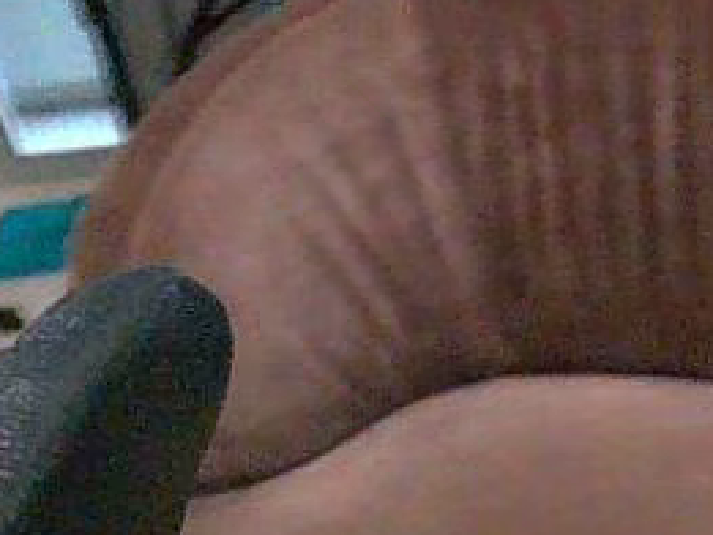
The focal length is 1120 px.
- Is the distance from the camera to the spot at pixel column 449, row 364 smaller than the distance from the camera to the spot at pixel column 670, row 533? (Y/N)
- N
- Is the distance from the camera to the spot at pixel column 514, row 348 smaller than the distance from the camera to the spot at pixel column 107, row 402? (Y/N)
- N
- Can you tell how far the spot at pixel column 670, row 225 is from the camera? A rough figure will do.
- 0.81 meters
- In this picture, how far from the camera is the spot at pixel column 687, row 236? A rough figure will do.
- 0.80 meters
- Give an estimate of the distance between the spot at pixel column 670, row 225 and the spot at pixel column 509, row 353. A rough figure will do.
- 0.18 meters
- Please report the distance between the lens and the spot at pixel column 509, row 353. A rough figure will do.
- 0.91 meters
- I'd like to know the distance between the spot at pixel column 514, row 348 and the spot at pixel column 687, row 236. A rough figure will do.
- 0.18 meters
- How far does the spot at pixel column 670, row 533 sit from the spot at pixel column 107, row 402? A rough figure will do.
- 0.66 meters
